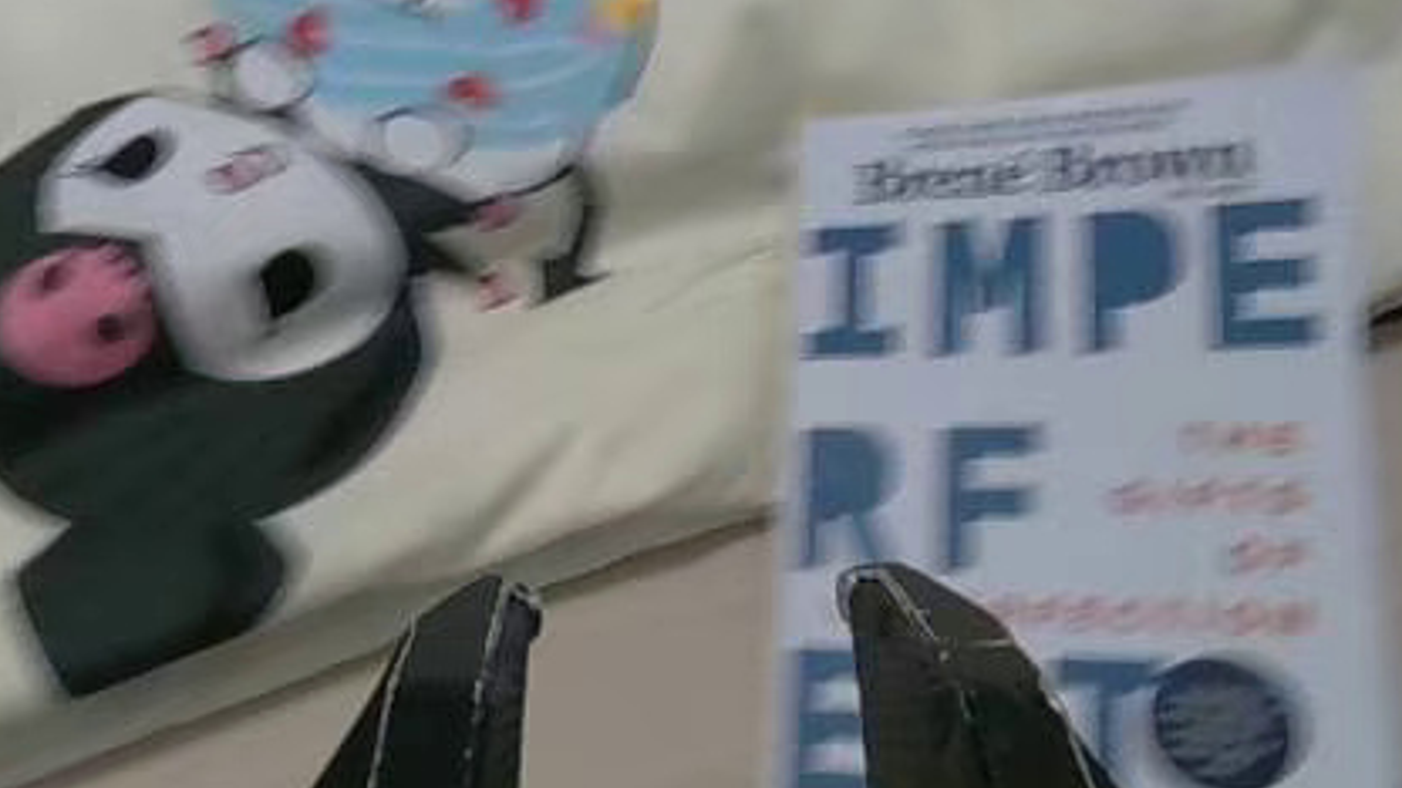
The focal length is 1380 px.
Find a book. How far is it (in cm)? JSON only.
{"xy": [1080, 436], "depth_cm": 35.1}
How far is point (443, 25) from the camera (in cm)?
39.3
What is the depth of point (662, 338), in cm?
37.1
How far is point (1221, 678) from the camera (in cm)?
32.3
